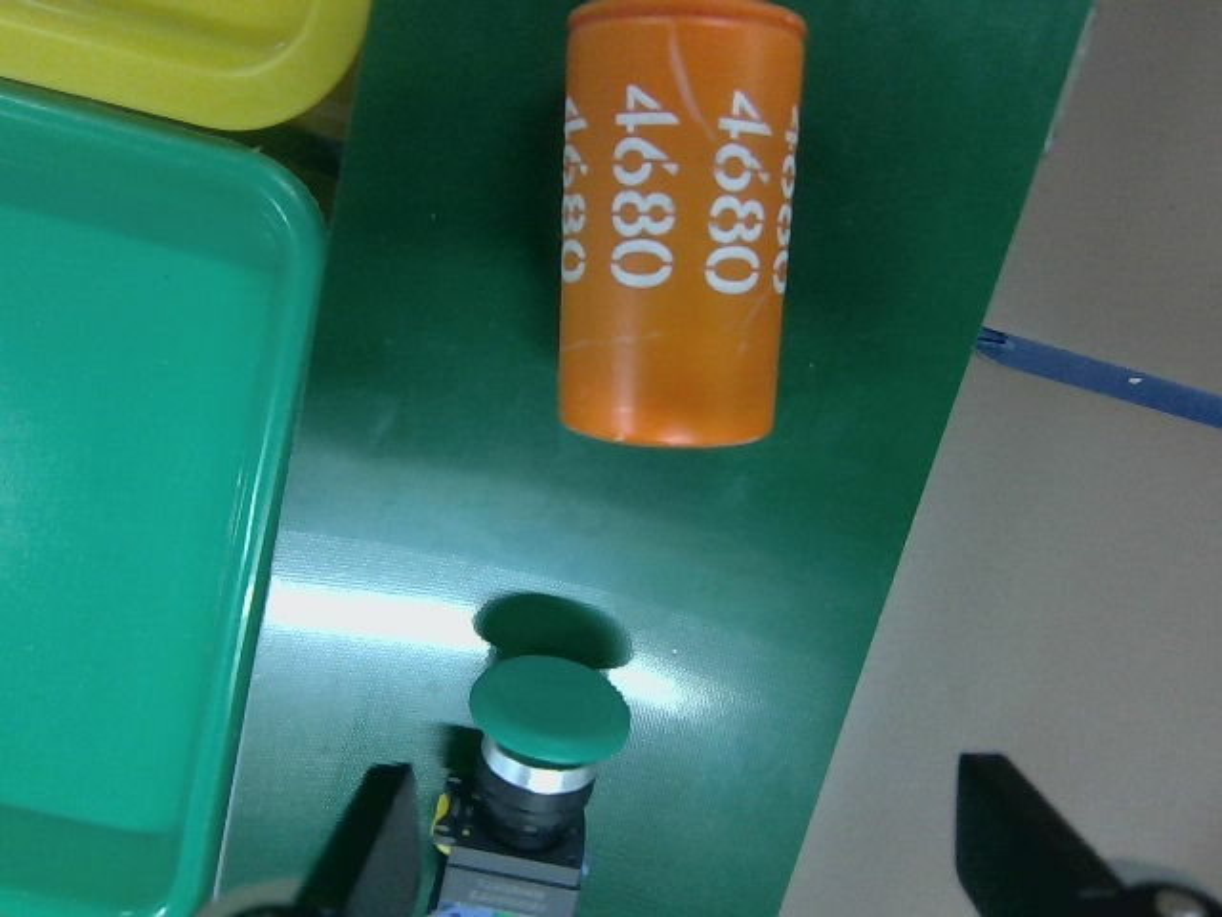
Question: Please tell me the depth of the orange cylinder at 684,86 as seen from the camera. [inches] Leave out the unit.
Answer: 5.9

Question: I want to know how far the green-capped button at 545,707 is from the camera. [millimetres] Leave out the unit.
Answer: 204

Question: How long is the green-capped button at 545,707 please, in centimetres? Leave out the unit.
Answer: 3.7

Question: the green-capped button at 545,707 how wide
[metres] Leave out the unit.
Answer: 0.024

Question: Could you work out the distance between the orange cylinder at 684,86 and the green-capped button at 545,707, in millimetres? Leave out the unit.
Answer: 135

